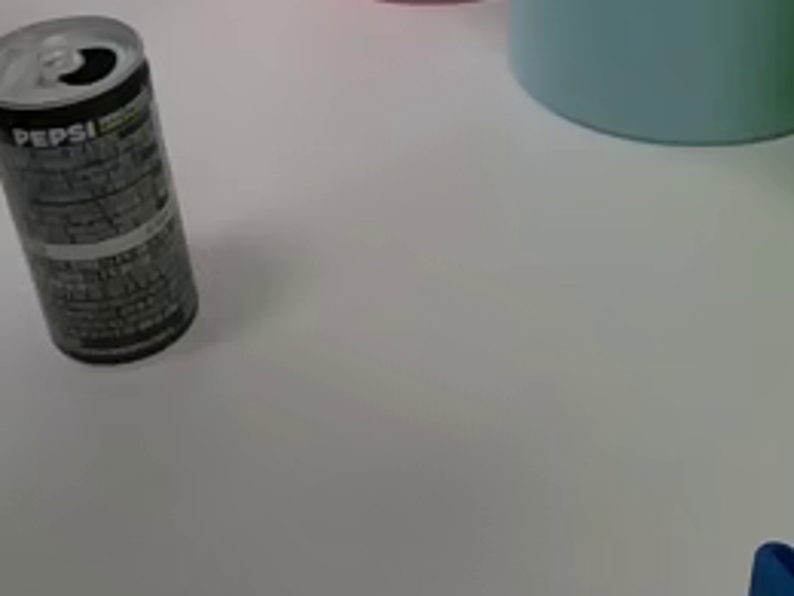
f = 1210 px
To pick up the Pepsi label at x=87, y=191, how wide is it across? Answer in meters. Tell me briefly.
I'd estimate 0.049 meters.
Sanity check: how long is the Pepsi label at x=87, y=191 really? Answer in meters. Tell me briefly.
My estimate is 0.111 meters.
